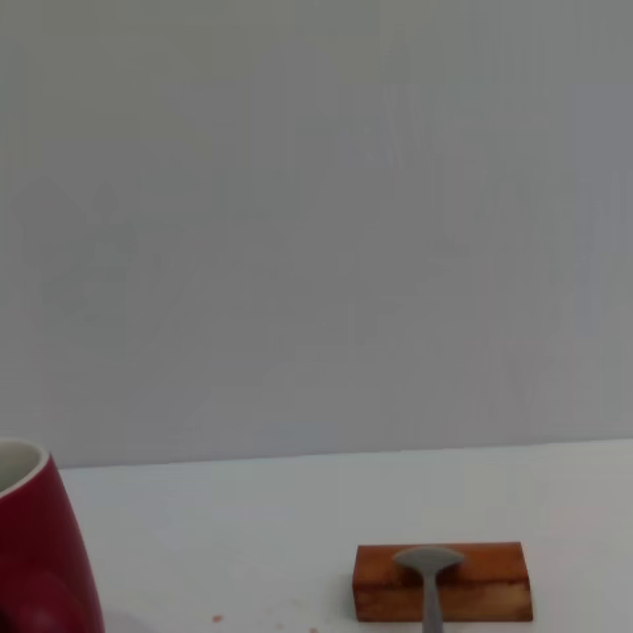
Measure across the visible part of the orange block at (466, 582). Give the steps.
Physical span ≈ 6.0 cm
Endpoints: (352, 582), (529, 582)
Span in the image = 529 − 352 = 177 px
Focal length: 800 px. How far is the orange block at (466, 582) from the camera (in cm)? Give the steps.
Distance from the camera = focal length × physical span ÷ span in the image = 800 × 6.0 ÷ 177 = 27.1 cm
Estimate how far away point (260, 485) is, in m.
0.432
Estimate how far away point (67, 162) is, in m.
0.448
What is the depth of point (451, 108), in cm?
39.9
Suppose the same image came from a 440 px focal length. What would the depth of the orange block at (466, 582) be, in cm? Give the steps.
Distance from the camera = focal length × physical span ÷ span in the image = 440 × 6.0 ÷ 177 = 14.9 cm
